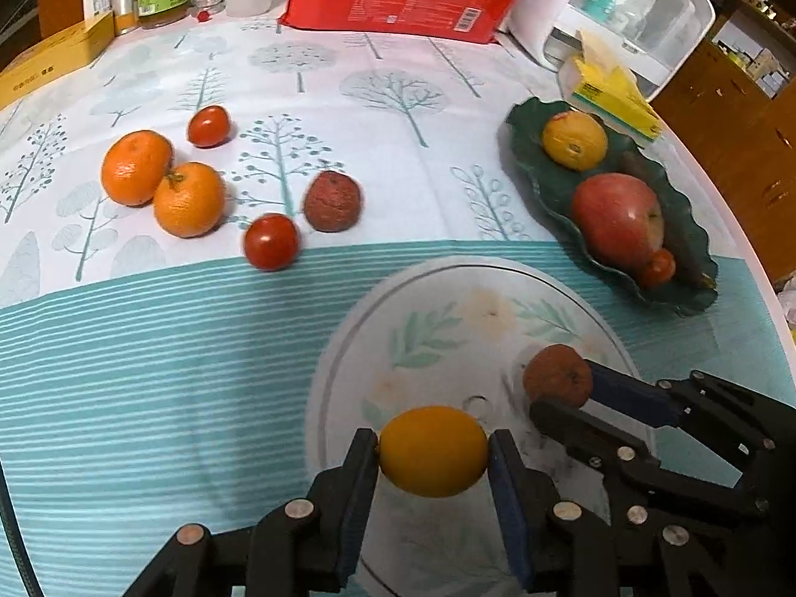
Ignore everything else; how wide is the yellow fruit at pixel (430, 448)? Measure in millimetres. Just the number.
34

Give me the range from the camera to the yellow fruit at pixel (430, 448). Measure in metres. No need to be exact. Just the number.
0.11

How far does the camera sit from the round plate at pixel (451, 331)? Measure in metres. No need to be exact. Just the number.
0.19

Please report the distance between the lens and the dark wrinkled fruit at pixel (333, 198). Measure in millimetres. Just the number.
168

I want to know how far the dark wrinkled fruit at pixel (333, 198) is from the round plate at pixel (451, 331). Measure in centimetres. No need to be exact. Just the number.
9

